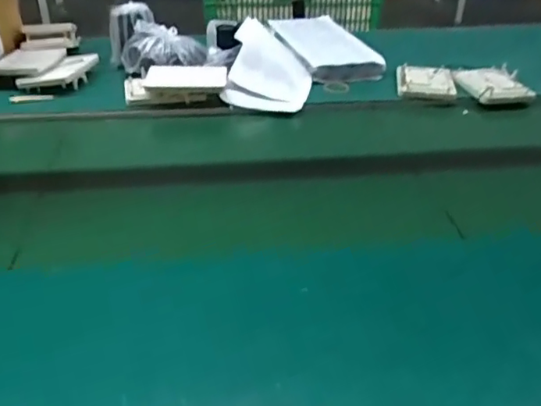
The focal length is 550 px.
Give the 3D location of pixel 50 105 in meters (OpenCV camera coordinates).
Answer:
(-0.386, -0.172, 0.968)

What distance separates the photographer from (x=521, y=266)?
0.631 metres

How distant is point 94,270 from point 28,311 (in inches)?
3.53

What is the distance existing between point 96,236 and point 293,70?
482 millimetres

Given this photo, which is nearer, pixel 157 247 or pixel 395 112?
pixel 157 247

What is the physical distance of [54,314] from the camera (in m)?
0.671

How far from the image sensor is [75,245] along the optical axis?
71.4cm

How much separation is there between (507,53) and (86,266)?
1102mm

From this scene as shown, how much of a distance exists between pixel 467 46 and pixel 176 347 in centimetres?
108.8

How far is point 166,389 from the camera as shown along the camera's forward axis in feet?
2.182

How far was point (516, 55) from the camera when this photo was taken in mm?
1311

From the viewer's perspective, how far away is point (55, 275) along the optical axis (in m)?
0.690

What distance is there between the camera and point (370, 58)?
1.019 metres

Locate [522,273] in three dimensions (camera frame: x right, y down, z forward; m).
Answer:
(0.283, 0.079, 0.622)

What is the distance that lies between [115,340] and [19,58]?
662mm

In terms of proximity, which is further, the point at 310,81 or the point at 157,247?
the point at 310,81

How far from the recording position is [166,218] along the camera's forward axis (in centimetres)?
74.6

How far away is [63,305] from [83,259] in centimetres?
6.3

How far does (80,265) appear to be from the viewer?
70.4 cm

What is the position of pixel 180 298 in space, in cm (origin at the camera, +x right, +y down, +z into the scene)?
(-11.4, 12.2, 70.5)
